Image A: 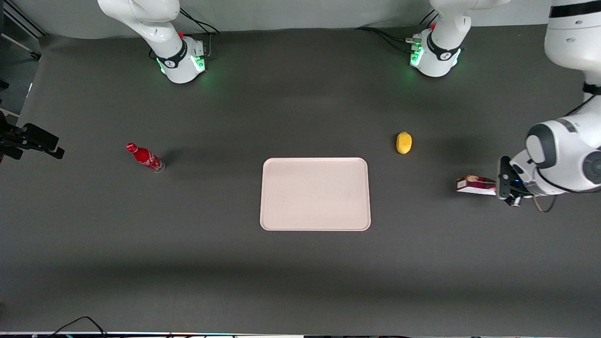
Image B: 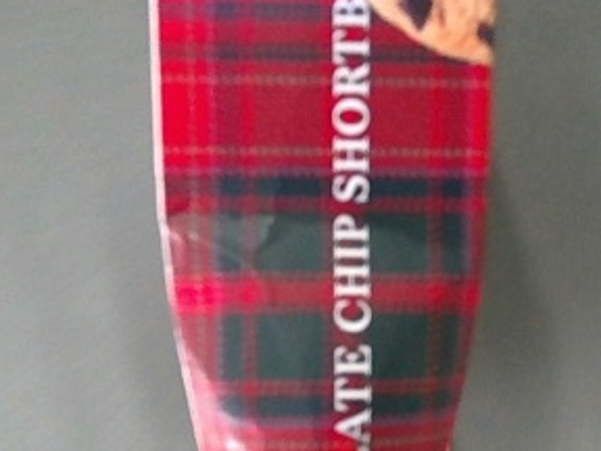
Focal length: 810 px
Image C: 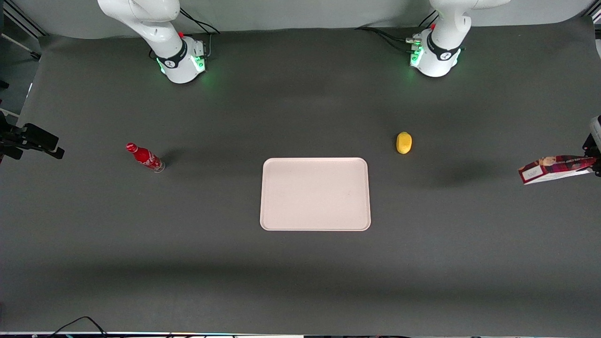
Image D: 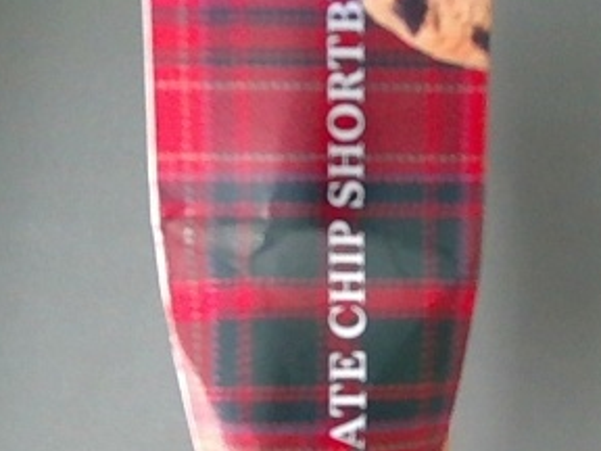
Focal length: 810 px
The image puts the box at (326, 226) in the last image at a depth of 0.100 m.
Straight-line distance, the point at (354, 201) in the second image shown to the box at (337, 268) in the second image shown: 0.008 m.
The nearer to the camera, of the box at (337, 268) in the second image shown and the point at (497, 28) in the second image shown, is the box at (337, 268) in the second image shown.
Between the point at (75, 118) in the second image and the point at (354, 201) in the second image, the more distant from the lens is the point at (75, 118) in the second image.
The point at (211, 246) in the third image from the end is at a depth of 0.094 m.
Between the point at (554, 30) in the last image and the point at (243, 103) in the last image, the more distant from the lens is the point at (554, 30) in the last image.
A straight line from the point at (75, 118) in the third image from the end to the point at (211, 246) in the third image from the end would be 0.120 m long.
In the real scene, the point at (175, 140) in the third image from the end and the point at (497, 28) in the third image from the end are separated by 0.133 m, point to point.
